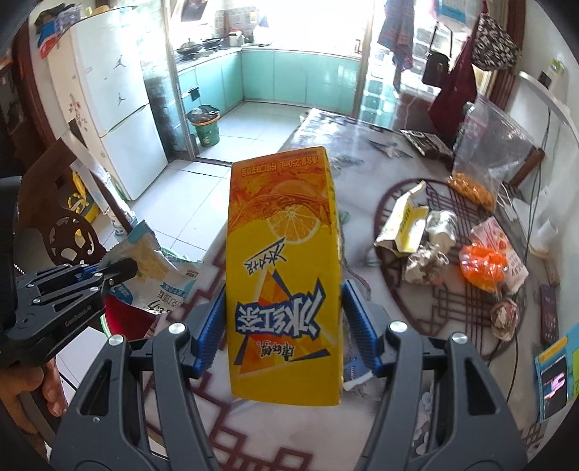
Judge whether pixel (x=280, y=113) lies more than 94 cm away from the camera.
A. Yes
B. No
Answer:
A. Yes
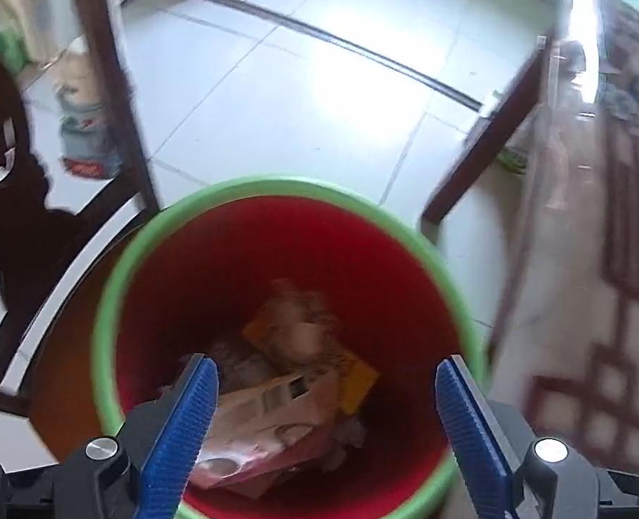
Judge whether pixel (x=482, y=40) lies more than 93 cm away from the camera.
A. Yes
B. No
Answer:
A. Yes
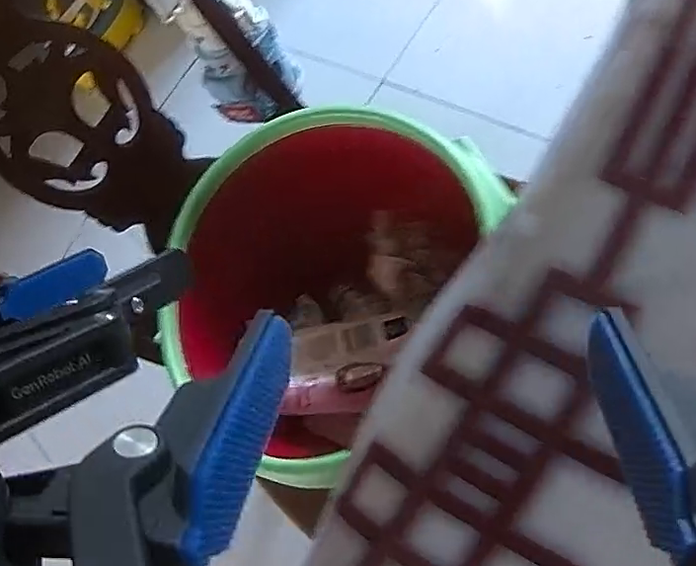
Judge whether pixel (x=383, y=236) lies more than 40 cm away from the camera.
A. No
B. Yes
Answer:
B. Yes
